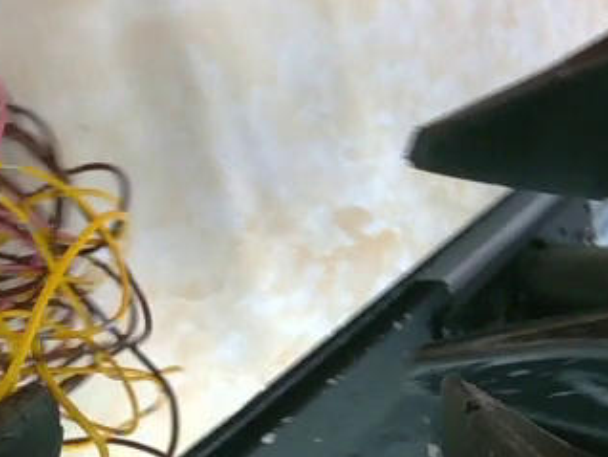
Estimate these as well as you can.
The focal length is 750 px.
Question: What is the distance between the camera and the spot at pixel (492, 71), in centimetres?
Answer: 44.4 centimetres

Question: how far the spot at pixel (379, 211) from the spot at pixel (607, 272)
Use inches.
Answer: 5.8 inches

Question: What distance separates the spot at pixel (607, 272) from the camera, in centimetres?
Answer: 42.7 centimetres

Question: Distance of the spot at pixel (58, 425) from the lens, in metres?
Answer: 0.140 metres

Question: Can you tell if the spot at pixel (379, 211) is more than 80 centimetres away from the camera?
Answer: no

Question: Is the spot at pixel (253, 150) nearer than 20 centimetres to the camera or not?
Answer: no

